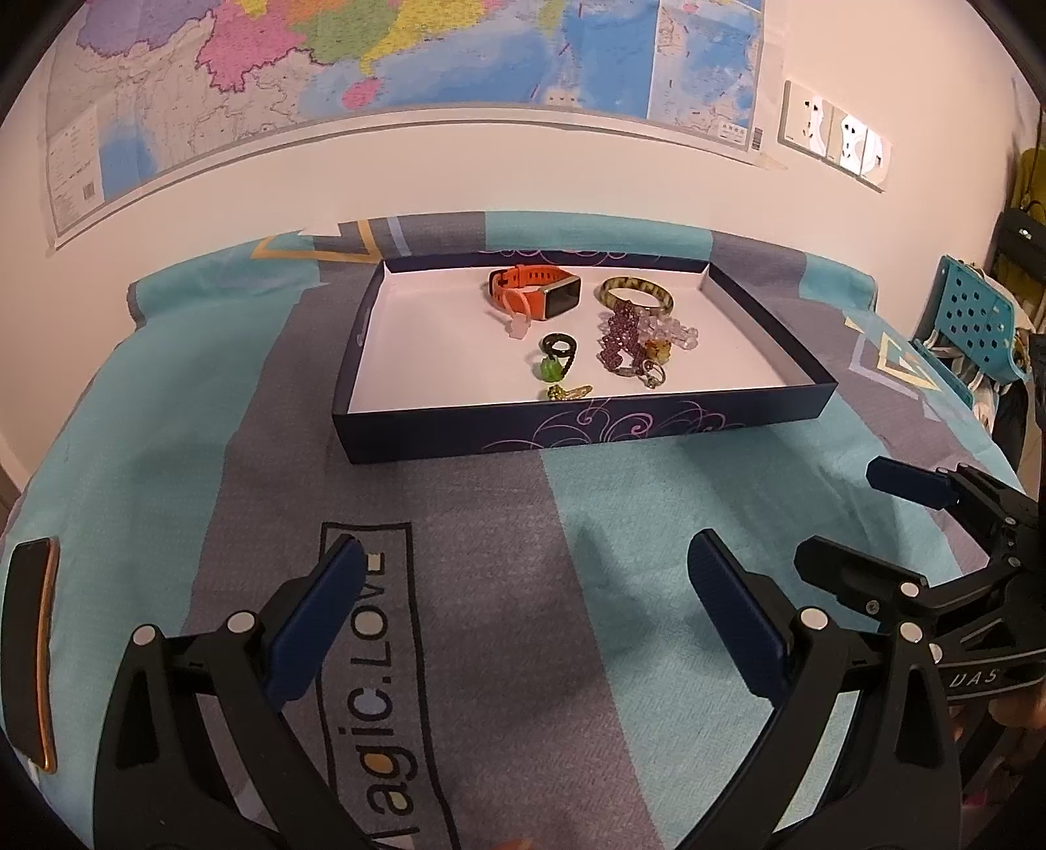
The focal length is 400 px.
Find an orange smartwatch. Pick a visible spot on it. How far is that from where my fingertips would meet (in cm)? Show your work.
Where the fingertips would meet: at (524, 527), depth ≈ 13.1 cm
Orange smartwatch: at (542, 293), depth ≈ 26.2 cm
Ahead = object depth - fingertip depth = 26.2 - 13.1 = 13.1 cm
Right of the fingertips ≈ 1.2 cm
Down from the fingertips ≈ -12.2 cm
Straight-line distance = sqrt(ahead^2 + right^2 + down^2) = sqrt(13.1^2 + 1.2^2 + (-12.2)^2) = 17.9 cm
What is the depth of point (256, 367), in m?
0.230
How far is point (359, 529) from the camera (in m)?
0.155
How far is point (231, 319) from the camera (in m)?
0.286
